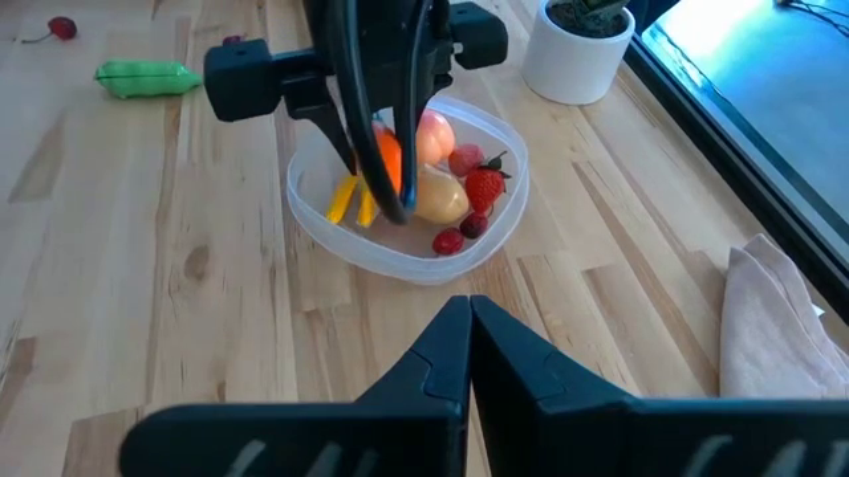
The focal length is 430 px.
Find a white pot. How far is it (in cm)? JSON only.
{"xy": [571, 65], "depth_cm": 45.4}
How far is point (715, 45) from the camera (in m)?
2.124
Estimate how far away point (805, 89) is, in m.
1.972
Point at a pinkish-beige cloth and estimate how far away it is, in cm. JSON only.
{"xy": [783, 362], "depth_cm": 30.6}
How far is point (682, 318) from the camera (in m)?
0.336
